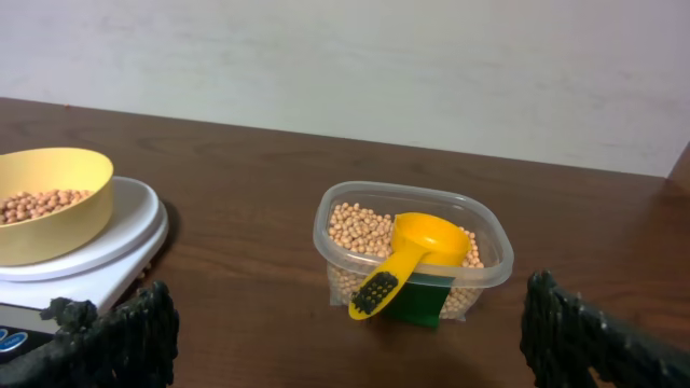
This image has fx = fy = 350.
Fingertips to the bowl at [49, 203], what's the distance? Distance is 0.338 meters.
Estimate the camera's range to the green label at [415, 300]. Maybe 0.276 meters.
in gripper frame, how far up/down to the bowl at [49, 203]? Move 0.066 meters down.
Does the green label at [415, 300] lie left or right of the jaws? Should be right.
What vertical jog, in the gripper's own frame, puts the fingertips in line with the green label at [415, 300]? Move 0.121 meters down.
